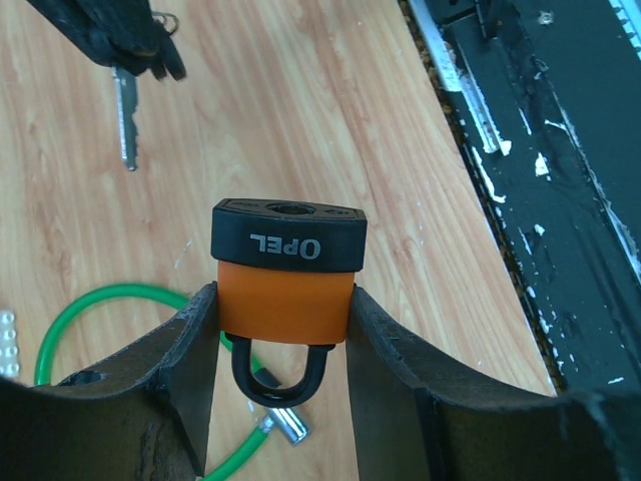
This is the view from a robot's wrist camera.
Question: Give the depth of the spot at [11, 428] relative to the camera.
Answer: I'd say 3.6cm.

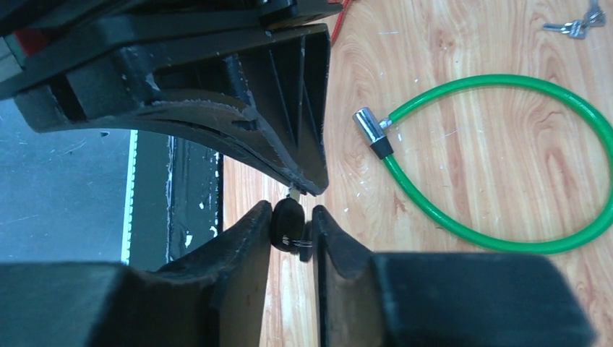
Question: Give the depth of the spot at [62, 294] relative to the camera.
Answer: I'd say 3.2cm.

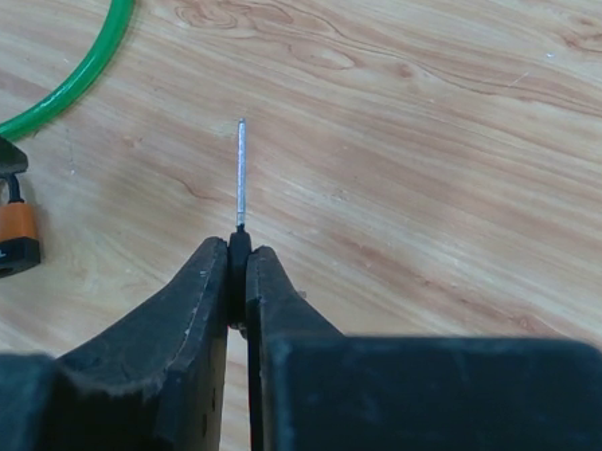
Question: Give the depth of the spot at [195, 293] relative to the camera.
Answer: I'd say 10.9cm.

